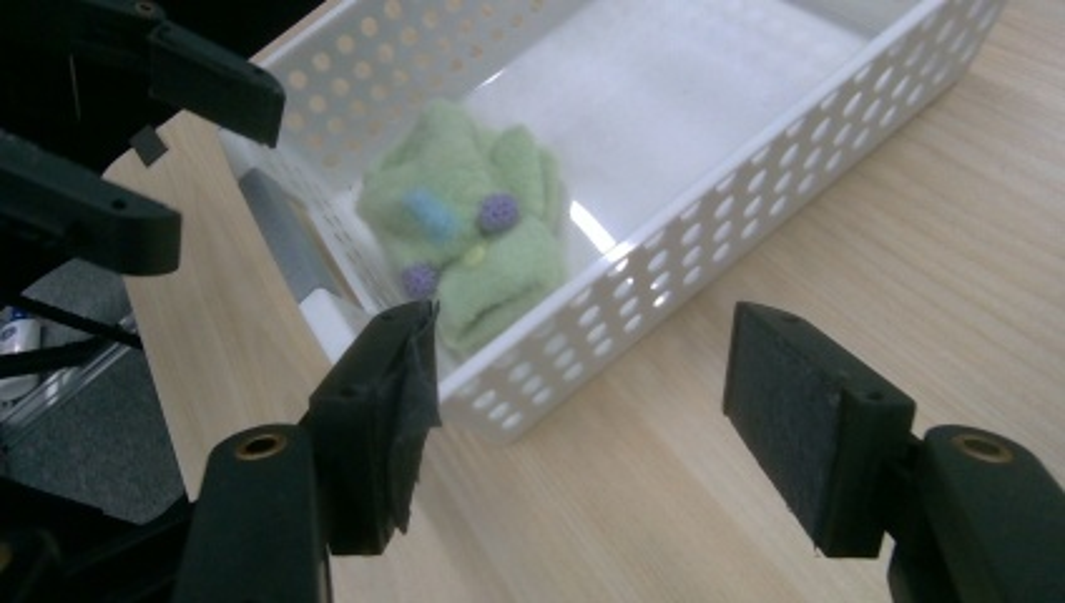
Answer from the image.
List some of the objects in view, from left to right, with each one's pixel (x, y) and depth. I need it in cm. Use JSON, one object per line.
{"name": "green plush toy", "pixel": [465, 214], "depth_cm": 22.6}
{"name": "white plastic basket", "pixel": [681, 134], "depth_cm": 27.2}

